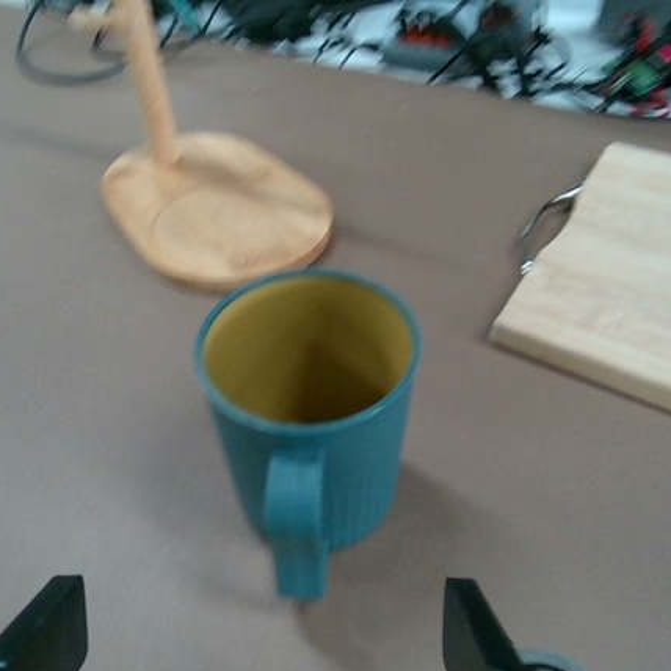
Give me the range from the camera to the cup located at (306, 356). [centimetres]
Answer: I'd estimate 27.8 cm.
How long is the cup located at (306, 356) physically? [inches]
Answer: Around 4.6 in long.
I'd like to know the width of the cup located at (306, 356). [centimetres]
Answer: 7.1 cm or so.
